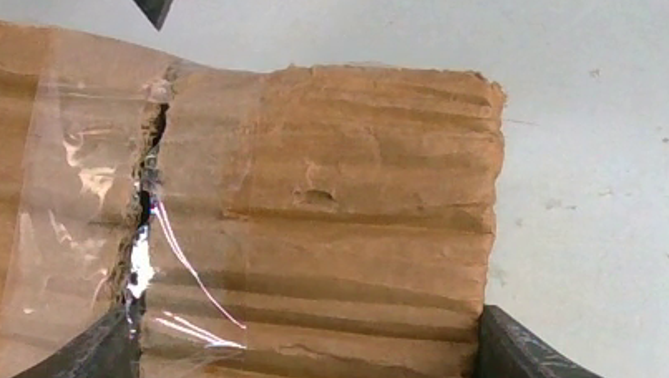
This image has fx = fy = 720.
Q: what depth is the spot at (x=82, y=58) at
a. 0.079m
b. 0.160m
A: b. 0.160m
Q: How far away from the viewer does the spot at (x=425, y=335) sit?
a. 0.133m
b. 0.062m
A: a. 0.133m
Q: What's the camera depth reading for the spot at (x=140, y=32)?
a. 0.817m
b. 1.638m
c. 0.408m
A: c. 0.408m
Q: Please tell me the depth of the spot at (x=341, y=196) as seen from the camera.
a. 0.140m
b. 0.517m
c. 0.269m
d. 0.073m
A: a. 0.140m
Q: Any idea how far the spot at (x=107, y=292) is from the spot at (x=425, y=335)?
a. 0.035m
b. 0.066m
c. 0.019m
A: b. 0.066m
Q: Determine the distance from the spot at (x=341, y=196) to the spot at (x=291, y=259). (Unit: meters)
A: 0.016m
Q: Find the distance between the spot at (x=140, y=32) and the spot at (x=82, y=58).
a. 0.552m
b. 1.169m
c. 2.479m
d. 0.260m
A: d. 0.260m
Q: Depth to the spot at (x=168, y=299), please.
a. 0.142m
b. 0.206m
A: a. 0.142m
